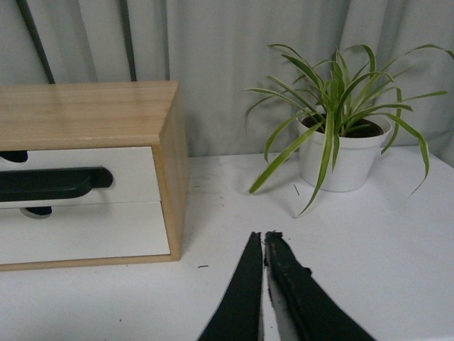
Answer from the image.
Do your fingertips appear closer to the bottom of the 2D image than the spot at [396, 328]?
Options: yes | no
no
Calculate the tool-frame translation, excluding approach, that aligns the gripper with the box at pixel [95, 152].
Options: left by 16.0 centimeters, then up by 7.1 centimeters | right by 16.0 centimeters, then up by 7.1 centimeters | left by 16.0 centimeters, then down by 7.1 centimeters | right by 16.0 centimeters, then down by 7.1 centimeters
left by 16.0 centimeters, then down by 7.1 centimeters
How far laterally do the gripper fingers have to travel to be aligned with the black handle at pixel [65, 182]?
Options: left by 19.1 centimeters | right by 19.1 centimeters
left by 19.1 centimeters
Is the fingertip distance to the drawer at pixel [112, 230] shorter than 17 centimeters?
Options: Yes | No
No
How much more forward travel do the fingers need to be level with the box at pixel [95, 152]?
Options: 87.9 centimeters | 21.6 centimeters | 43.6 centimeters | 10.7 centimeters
21.6 centimeters
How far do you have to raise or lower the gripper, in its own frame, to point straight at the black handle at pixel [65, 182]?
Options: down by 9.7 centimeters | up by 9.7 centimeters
down by 9.7 centimeters
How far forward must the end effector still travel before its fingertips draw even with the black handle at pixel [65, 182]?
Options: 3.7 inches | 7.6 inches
7.6 inches
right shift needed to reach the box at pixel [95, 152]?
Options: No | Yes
No
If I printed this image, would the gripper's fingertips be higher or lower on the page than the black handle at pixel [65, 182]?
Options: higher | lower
lower
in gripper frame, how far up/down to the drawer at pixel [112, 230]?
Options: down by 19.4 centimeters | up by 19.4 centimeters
down by 19.4 centimeters
